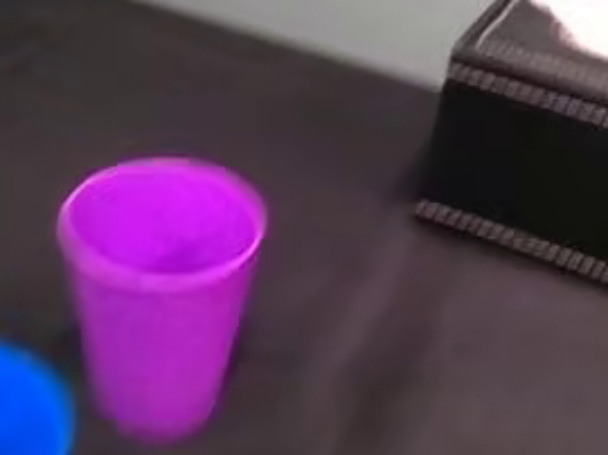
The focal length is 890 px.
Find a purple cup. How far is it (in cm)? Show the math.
Location: (158, 235)
Edge pixels: (108, 415), (179, 159)
Span in the image = √((179 - 108)² + (415 - 159)²) = 266 px
Actual span ≈ 9.3 cm
Distance = focal length · actual span / span in the image = 890 · 9.3 / 266 = 31.1 cm
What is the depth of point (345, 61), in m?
0.580
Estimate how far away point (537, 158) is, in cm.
39.5
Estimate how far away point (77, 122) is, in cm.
48.4
